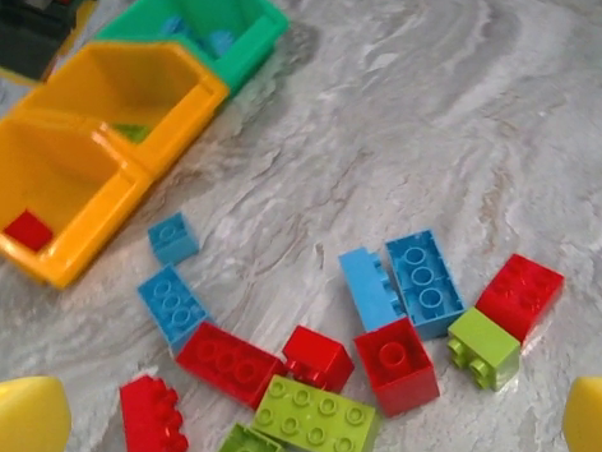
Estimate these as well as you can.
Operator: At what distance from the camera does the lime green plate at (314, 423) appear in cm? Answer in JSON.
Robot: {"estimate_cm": 26.8}
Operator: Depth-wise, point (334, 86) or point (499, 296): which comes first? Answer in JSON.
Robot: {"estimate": "point (499, 296)"}
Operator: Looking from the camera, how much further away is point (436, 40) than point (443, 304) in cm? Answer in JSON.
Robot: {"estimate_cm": 20.1}
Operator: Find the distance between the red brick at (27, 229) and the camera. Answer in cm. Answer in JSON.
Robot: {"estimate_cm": 45.4}
